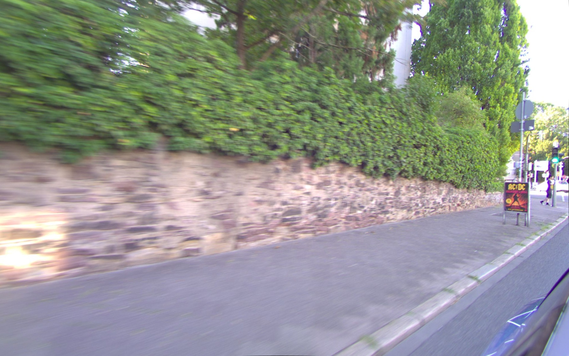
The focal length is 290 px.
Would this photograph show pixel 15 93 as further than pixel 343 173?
No

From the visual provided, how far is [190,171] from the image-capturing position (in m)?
4.44

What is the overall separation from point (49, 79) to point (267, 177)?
331 cm

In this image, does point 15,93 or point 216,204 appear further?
point 216,204

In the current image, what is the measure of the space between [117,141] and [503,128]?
94.6 feet

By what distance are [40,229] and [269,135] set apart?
3.39 m

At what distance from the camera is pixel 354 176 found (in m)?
7.13

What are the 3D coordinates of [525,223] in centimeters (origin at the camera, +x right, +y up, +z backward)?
(734, -141, -881)

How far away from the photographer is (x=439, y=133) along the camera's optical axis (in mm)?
9104

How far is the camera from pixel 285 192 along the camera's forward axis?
5690 millimetres

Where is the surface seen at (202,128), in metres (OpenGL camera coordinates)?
(-1.21, 0.69, -4.56)

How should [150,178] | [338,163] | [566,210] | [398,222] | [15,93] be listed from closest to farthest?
[15,93]
[150,178]
[338,163]
[398,222]
[566,210]

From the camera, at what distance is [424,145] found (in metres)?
8.61

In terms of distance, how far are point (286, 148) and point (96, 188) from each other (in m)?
3.00

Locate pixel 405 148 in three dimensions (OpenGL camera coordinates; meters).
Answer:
(3.36, 0.69, -7.92)

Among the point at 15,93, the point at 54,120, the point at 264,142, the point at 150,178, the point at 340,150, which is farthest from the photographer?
the point at 340,150

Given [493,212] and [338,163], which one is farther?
[493,212]

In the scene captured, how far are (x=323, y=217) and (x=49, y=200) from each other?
15.4 feet

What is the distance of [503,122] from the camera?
24.4m

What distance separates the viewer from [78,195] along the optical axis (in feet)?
11.7

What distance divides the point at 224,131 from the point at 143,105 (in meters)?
1.33

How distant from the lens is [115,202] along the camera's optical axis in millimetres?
3835

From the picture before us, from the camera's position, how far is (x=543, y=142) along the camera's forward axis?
62.6m
